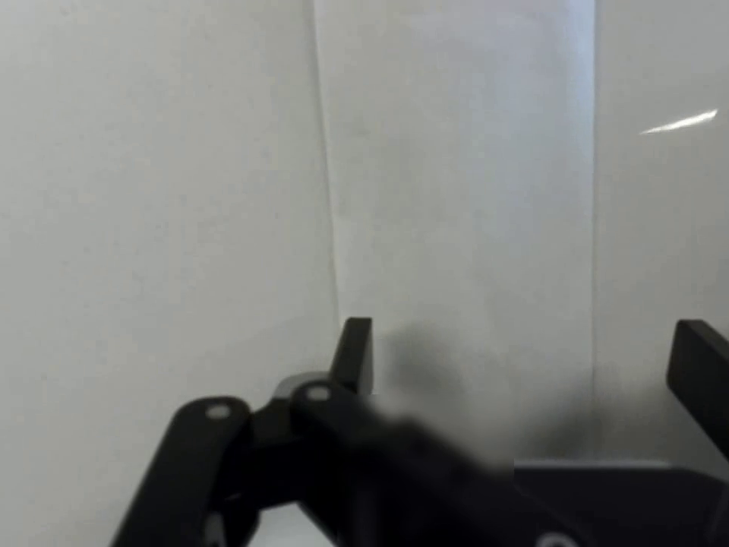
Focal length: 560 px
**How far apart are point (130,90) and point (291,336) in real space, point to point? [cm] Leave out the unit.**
8.4

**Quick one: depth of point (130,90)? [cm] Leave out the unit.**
16.6

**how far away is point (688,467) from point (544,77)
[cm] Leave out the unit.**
13.4

